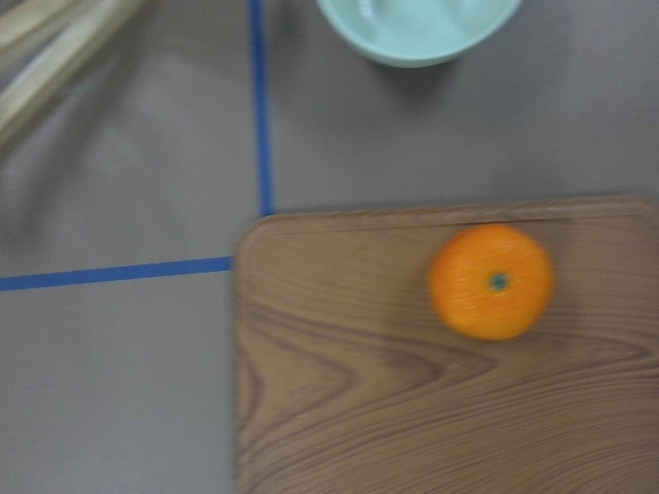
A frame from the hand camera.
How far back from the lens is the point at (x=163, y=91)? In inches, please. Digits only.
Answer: 11.1
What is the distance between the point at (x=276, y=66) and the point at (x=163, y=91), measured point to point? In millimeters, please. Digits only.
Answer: 68
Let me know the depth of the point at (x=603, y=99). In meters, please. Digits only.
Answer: 0.271
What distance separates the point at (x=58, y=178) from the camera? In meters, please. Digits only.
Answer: 0.288
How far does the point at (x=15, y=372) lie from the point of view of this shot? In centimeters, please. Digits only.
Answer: 29.3
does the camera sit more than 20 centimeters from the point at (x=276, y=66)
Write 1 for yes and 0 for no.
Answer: 1
